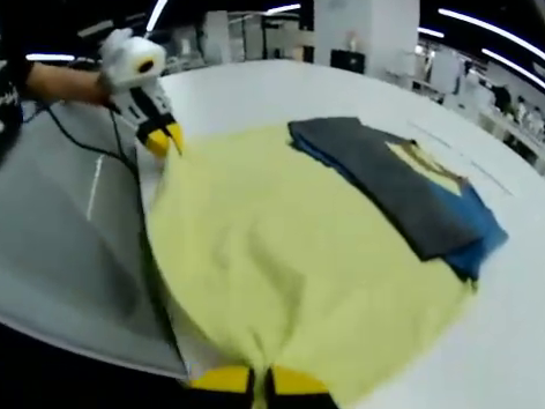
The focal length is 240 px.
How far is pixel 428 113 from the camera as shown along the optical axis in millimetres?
645

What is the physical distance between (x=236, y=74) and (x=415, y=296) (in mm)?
1123

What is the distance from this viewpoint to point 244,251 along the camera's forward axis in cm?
16.6

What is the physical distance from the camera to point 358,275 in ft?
0.498

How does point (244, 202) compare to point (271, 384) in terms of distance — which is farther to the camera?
point (244, 202)

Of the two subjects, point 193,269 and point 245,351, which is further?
point 193,269

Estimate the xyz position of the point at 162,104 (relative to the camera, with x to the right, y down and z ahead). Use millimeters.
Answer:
(-144, -144, 289)

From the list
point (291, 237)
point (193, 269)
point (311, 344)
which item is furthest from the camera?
point (291, 237)

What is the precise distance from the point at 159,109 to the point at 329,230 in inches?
10.35

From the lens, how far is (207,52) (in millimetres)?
4658

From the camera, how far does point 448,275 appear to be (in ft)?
0.507

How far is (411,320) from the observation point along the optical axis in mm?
125

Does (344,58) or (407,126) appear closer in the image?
(407,126)

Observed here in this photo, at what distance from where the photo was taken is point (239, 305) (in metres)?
0.128

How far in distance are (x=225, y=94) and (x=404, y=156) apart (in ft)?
1.663

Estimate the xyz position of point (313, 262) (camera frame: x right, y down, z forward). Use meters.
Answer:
(0.028, 0.038, 0.157)

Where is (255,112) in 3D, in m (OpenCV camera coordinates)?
(-0.031, -0.189, 0.471)

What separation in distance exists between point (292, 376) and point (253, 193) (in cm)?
16.7

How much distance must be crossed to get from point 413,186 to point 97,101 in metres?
0.433

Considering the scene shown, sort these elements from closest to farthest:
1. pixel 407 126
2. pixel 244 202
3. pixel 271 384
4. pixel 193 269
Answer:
pixel 271 384, pixel 193 269, pixel 244 202, pixel 407 126

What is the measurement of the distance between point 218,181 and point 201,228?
75mm

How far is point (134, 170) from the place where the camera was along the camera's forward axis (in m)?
0.313

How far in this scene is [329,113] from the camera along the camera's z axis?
478mm
